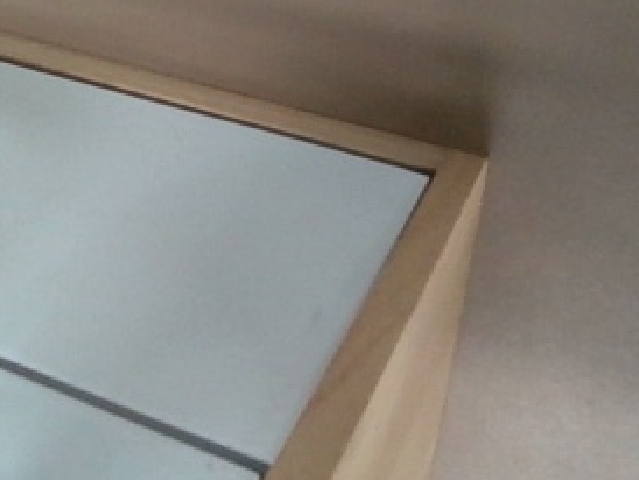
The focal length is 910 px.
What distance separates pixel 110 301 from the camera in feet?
0.637

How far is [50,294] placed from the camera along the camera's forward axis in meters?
0.196

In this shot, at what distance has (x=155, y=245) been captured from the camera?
208mm

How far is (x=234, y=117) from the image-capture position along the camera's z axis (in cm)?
24.8

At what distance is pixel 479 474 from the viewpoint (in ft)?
1.080

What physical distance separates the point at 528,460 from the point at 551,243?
3.82 inches

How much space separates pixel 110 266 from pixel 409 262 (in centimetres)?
6.7

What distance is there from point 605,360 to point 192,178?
135mm

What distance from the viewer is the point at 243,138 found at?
0.241m

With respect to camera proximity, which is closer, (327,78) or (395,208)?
(395,208)

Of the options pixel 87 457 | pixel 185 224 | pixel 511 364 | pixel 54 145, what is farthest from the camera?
pixel 511 364

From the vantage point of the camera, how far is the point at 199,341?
0.611 feet

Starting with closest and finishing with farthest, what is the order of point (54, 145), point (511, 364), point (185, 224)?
point (185, 224)
point (54, 145)
point (511, 364)

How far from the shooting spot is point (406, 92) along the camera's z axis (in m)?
0.240

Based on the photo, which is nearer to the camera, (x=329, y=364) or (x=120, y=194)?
(x=329, y=364)

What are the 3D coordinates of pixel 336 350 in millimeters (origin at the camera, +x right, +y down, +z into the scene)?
(3, 22, 185)

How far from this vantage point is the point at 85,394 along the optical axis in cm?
17.7

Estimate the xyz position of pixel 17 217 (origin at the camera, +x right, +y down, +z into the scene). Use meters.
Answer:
(-0.072, -0.005, 0.214)

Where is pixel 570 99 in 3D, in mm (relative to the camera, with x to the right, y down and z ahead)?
(62, -35, 223)

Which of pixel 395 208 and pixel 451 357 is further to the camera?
pixel 451 357

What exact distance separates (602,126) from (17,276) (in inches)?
5.67

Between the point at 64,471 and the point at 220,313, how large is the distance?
0.046m

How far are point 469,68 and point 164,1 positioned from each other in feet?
0.291
